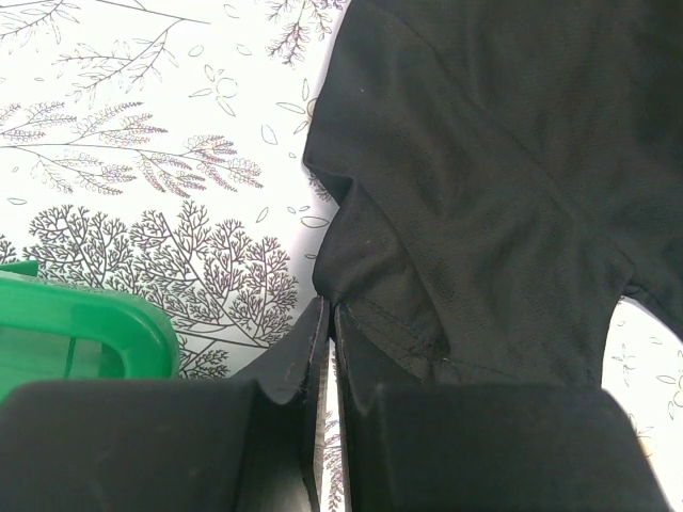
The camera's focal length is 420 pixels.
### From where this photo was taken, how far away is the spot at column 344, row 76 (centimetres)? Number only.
16.5

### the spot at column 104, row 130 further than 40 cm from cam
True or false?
False

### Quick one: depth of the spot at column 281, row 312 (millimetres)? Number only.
171

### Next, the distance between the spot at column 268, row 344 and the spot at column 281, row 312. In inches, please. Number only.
0.6

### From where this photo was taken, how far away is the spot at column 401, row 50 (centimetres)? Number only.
16.5

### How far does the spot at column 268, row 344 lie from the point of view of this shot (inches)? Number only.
6.7

